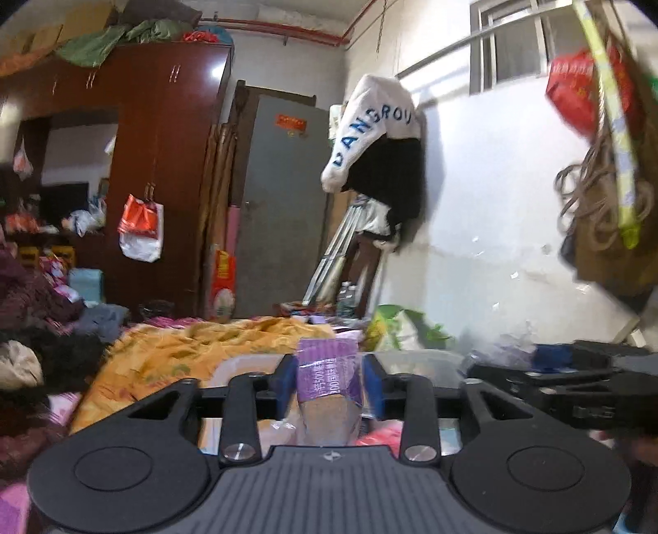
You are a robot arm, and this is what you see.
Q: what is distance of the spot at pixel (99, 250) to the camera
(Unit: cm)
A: 187.2 centimeters.
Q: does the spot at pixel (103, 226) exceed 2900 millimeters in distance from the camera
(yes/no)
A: no
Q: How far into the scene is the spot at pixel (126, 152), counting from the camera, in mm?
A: It's about 1760 millimeters away.
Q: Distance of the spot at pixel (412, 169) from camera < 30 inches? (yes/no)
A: no
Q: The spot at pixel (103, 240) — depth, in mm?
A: It's about 1871 millimeters away.
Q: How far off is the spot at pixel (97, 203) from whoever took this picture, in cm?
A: It's about 194.9 centimeters away.
